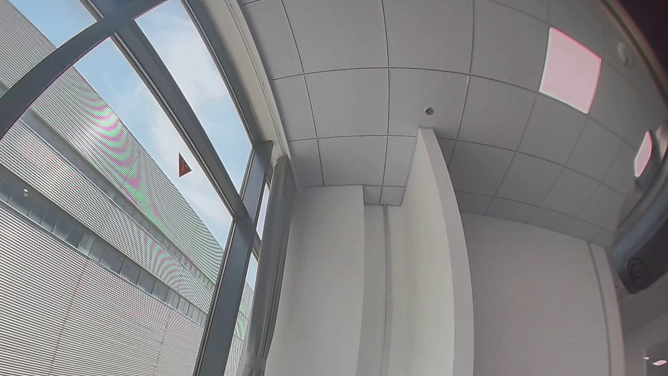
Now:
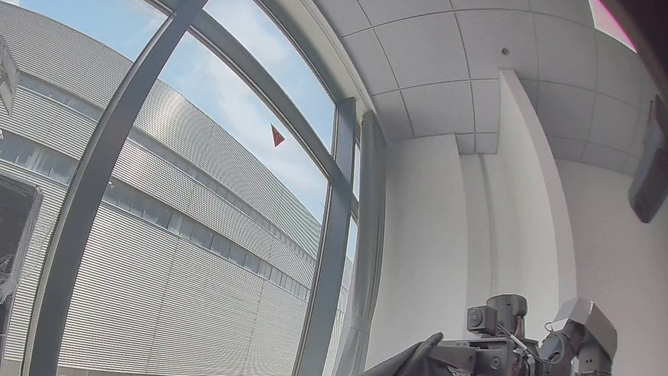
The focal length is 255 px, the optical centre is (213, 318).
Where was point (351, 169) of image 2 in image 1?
[257, 209]
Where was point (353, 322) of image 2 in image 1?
[246, 361]
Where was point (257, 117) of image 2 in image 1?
[168, 143]
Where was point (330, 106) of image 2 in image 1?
[248, 146]
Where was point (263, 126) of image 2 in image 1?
[172, 154]
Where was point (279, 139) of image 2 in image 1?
[185, 170]
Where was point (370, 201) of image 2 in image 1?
[272, 242]
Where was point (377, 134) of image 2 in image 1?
[289, 178]
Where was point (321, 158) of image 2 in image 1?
[228, 195]
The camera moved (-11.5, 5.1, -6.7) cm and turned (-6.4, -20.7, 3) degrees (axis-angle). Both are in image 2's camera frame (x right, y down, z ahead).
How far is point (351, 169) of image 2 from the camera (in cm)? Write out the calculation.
Same point in image 1: (257, 209)
Lens distortion: too large to triangulate
Depth ≈ 154.4 cm
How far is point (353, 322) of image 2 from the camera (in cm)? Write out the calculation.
Same point in image 1: (246, 361)
Lens distortion: too large to triangulate
Depth ≈ 153.9 cm
